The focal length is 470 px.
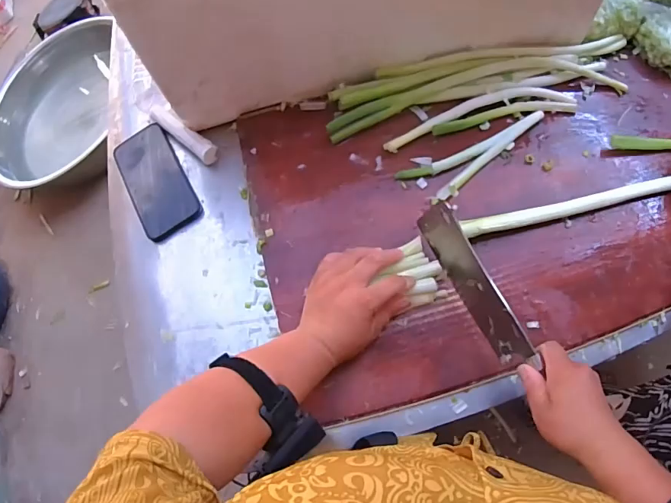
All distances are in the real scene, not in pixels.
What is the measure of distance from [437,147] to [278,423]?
36.8 cm

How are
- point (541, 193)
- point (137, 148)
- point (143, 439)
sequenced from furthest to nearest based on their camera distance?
point (137, 148) > point (541, 193) > point (143, 439)

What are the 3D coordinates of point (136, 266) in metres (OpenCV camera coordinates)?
(-0.243, 0.018, 0.532)

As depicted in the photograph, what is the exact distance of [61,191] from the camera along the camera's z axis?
1.50 m

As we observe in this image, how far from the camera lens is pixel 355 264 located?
1.520ft

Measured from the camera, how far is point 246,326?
509mm

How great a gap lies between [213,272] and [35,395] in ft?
3.93

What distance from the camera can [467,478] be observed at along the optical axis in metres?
0.23

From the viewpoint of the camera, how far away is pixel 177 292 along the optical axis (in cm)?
51.9

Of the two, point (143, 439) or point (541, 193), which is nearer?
point (143, 439)

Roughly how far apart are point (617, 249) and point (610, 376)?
36.11 inches

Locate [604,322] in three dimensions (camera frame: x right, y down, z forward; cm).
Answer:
(30.7, 8.2, 46.6)

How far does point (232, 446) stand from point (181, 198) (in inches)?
13.34

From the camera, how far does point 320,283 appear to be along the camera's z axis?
0.47 m

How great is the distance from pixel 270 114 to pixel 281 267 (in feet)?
0.68

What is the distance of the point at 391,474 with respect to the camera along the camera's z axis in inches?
8.70

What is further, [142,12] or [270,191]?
[270,191]

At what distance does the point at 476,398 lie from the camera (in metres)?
0.47

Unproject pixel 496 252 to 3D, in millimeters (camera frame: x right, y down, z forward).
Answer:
(183, 1, 511)

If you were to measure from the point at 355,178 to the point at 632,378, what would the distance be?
1142 mm

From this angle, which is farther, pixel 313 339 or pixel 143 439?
pixel 313 339

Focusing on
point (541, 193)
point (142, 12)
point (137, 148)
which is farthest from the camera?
point (137, 148)

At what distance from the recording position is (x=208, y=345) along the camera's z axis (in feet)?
1.64
